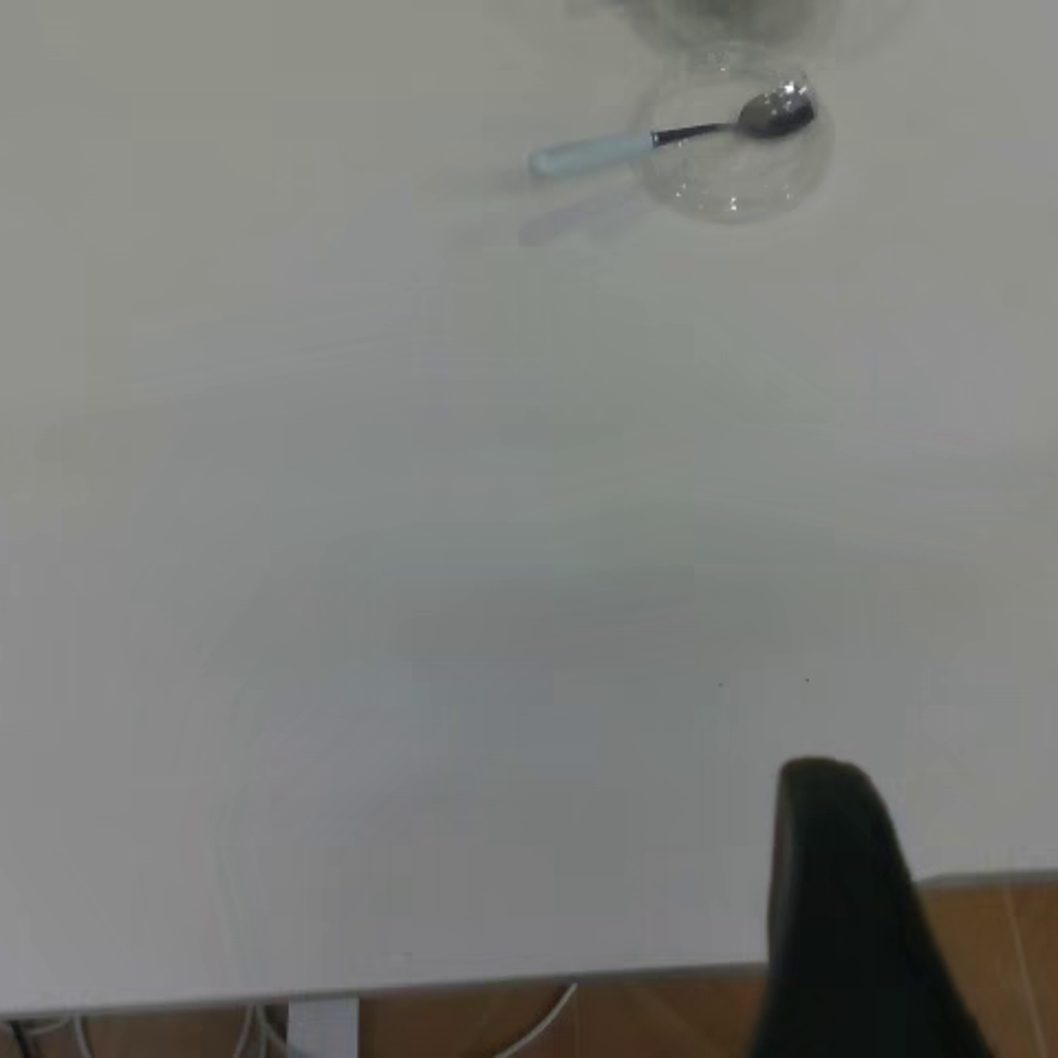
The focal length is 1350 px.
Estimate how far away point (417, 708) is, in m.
0.483
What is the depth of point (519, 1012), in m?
1.191
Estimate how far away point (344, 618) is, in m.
0.498
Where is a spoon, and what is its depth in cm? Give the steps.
Location: (781, 111)
Endpoints: (540, 177), (814, 99)
Span in the image = sqrt((814 - 540)**2 + (177 - 99)**2) = 285 px
Actual span ~ 12.7 cm
Depth = focal length * actual span / span in the image = 1350 * 12.7 / 285 = 60.2 cm
